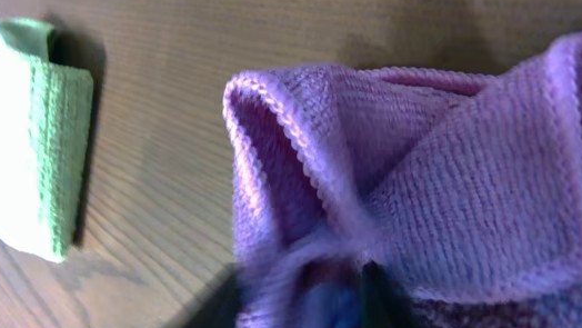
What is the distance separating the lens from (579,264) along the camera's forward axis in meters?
0.066

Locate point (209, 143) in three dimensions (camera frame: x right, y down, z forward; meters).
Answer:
(-0.041, -0.010, 0.185)

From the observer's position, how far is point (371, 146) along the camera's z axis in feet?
0.305

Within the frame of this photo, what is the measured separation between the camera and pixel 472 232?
0.247 ft

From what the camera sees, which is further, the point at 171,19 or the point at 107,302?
the point at 107,302

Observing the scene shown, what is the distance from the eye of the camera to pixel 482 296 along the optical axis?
0.073 metres

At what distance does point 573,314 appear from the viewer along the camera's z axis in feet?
0.220

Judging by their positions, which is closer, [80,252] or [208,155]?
[208,155]

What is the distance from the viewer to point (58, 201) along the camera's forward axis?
23.3 centimetres

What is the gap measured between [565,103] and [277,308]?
2.94 inches

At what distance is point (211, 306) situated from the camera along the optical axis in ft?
0.227

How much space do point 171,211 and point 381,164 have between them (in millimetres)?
141

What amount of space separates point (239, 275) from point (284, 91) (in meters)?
0.046

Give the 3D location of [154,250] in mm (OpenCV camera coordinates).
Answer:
(-76, 49, 205)

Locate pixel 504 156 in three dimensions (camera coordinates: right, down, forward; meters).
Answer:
(0.045, -0.002, 0.074)

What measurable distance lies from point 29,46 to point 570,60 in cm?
30.8

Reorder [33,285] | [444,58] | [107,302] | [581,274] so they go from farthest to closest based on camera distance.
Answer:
[33,285], [107,302], [444,58], [581,274]

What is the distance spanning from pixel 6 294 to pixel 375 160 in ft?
1.198

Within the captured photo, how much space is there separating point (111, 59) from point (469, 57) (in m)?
0.217

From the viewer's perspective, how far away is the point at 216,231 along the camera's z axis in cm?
18.0

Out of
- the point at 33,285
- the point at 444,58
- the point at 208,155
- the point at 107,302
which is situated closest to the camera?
the point at 444,58

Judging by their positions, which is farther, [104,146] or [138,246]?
[104,146]

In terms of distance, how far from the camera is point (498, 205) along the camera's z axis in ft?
0.241
